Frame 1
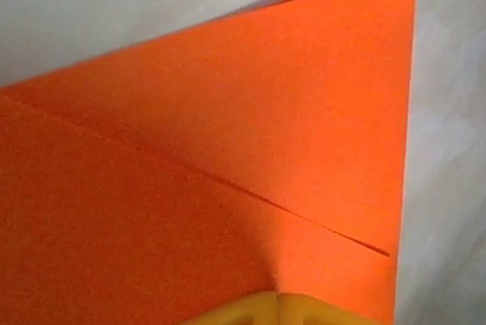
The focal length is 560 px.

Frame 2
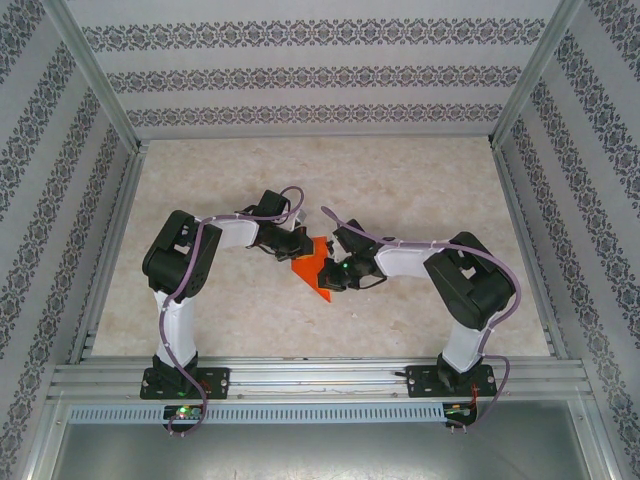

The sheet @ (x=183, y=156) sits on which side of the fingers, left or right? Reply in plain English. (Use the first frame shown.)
Left for the sheet @ (x=183, y=156).
